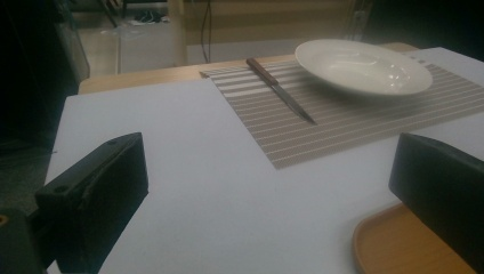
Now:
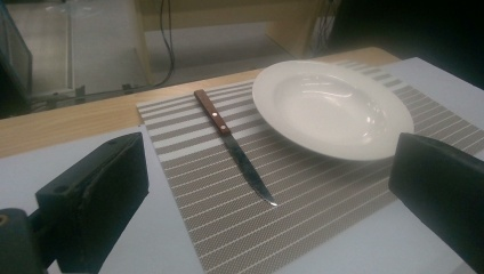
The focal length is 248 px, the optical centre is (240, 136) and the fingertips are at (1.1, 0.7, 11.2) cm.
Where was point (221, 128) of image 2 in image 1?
[271, 80]
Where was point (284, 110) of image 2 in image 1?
[321, 69]
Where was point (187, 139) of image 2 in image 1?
[244, 86]
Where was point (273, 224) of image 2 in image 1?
[317, 134]
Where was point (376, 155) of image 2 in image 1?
[400, 93]
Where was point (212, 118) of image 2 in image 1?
[263, 74]
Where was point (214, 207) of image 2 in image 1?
[269, 122]
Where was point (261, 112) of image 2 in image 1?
[304, 65]
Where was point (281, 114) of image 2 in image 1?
[319, 71]
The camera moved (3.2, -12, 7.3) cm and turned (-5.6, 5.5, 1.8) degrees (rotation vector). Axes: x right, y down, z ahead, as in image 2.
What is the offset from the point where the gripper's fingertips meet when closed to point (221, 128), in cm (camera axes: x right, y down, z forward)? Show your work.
Match in image 1: (271, 80)
Lens distortion: small
Corrected for the turn = (271, 80) rotated by (5.6, -5.5, -1.8) degrees = (245, 54)
Disparity in y = 54 − 128 = -74 px
Pixels from centre = 54 − 136 = -82 px
Depth = (focal length × move down − pixels from centre × move ahead) ÷ disparity = (248 × (-12) − (-82) × 7.3) ÷ (-74) = (-2976 − (-598.6)) ÷ (-74) = -2377.4 ÷ (-74) = 32.1 cm
Right of the camera = (x − centre x) × depth ÷ focal length = (221 − 240) × 32.1 ÷ 248 = -2.5 cm
Down from the camera = (y − centre y) × depth ÷ focal length = (128 − 136) × 32.1 ÷ 248 = -1.0 cm
Offset = (right, down, depth) − fingertips = (-2.5, -1.0, 32.1) − (1.1, 0.7, 11.2) = (-3.6, -1.7, 20.9) cm
Between the fingers? no
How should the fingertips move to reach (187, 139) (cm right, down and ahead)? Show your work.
Match in image 1: (244, 86)
Lens distortion: small
Corrected for the turn = (244, 86) rotated by (5.6, -5.5, -1.8) degrees = (218, 60)
Disparity in y = 60 − 139 = -79 px
Pixels from centre = 60 − 136 = -76 px
Depth = (focal length × move down − pixels from centre × move ahead) ÷ disparity = (248 × (-12) − (-76) × 7.3) ÷ (-79) = (-2976 − (-554.8)) ÷ (-79) = -2421.2 ÷ (-79) = 30.6 cm
Right of the camera = (x − centre x) × depth ÷ focal length = (187 − 240) × 30.6 ÷ 248 = -6.5 cm
Down from the camera = (y − centre y) × depth ÷ focal length = (139 − 136) × 30.6 ÷ 248 = 0.4 cm
Offset = (right, down, depth) − fingertips = (-6.5, 0.4, 30.6) − (1.1, 0.7, 11.2) = (-7.6, -0.3, 19.4) cm
Between the fingers? no
